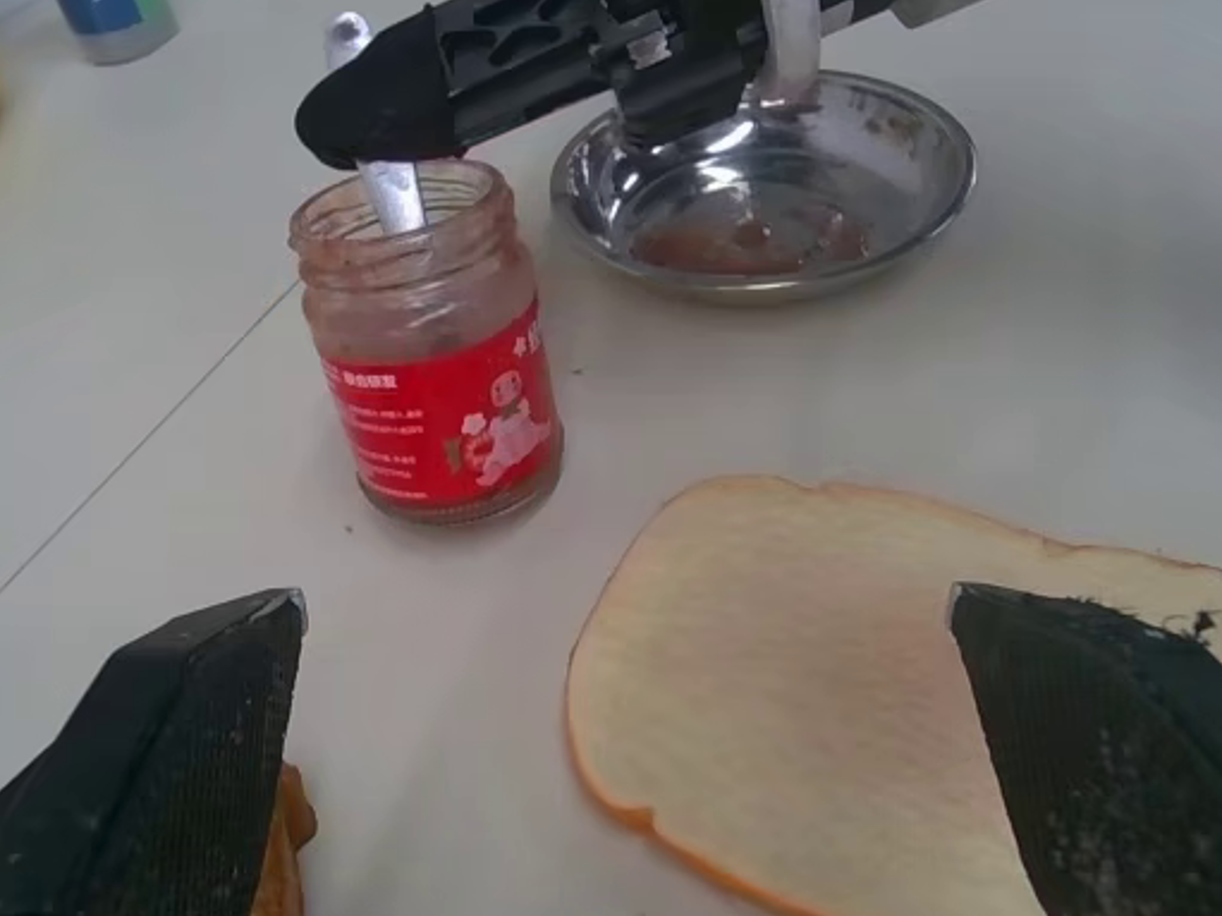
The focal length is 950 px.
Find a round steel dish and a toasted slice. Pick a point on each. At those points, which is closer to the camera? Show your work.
Round steel dish: pixel (780, 204), depth ~ 33.4 cm
Toasted slice: pixel (771, 709), depth ~ 19.7 cm
Compare the depths: 19.7 < 33.4
Closer: toasted slice
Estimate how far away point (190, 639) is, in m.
0.080
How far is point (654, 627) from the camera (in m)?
0.215
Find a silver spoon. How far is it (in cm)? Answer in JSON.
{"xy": [393, 187], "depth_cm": 21.1}
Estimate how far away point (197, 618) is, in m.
0.092
